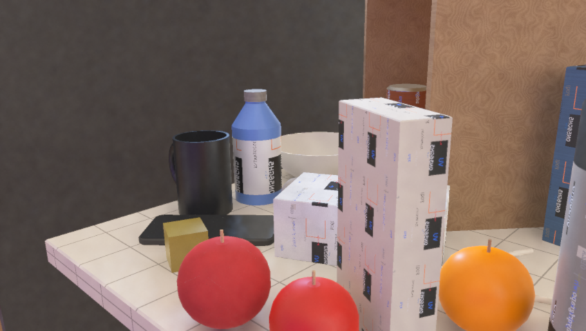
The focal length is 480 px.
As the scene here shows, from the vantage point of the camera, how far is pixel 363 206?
1.158ft

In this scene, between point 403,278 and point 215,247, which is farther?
point 215,247

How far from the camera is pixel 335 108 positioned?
4.163 ft

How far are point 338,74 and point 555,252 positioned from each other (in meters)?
0.827

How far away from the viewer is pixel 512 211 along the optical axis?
1.850ft

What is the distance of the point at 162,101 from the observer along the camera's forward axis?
0.899 metres

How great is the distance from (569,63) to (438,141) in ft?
1.023

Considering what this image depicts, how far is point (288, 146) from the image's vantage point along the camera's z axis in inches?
32.32

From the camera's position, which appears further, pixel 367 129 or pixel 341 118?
pixel 341 118

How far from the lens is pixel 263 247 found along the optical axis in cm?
52.9

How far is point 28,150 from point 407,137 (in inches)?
25.91

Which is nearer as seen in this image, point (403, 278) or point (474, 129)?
point (403, 278)

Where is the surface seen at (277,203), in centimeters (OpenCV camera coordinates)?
(-1.6, 3.9, 49.0)

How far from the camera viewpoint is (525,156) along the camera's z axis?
54.6 centimetres

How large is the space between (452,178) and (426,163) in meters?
0.260

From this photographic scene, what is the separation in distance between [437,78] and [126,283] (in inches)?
14.82

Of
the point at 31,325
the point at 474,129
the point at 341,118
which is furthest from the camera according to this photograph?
the point at 31,325

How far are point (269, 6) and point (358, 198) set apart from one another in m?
0.784

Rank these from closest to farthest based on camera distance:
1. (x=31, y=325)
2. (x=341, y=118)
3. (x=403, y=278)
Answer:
(x=403, y=278)
(x=341, y=118)
(x=31, y=325)

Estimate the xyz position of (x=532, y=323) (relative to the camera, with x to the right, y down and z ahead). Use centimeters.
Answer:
(19.3, 12.7, 39.1)

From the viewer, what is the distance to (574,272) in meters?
0.294

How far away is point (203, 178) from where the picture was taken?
59.3 centimetres

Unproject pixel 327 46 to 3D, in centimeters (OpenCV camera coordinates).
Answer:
(8.7, -29.6, 120.2)
